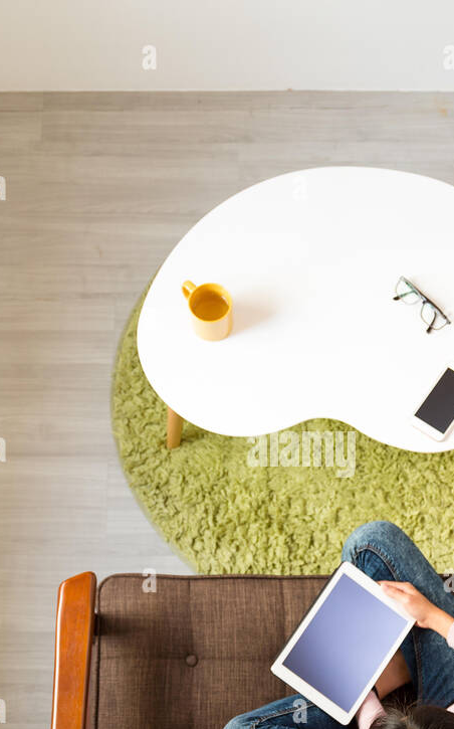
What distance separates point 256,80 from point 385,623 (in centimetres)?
176

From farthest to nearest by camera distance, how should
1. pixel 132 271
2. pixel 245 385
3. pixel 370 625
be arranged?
pixel 132 271
pixel 245 385
pixel 370 625

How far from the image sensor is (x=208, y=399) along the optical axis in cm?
225

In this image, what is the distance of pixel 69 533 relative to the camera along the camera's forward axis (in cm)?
262

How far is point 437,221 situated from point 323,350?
1.33ft

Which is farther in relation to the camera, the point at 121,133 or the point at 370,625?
the point at 121,133

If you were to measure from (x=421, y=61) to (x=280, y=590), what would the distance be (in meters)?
1.66

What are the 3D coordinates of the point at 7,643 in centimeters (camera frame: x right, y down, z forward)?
(-54, 68, 252)

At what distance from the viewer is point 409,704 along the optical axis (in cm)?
196

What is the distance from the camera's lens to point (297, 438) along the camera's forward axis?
8.66ft

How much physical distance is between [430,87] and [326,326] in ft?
3.68

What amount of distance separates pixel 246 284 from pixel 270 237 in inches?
4.9

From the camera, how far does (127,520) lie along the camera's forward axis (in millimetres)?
2613

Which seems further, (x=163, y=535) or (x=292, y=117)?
(x=292, y=117)

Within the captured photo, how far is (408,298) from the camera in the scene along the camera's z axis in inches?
89.9

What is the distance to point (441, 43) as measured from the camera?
2945mm

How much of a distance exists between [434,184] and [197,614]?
1110 mm

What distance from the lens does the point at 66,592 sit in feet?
6.32

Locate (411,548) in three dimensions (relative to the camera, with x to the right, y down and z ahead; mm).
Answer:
(368, 366, 2027)

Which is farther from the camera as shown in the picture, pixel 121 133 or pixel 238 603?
pixel 121 133

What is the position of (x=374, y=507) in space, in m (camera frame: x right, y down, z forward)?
(0.37, 0.35, 2.55)

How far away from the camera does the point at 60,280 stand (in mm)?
2912

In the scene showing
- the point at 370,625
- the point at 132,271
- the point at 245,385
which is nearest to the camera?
the point at 370,625
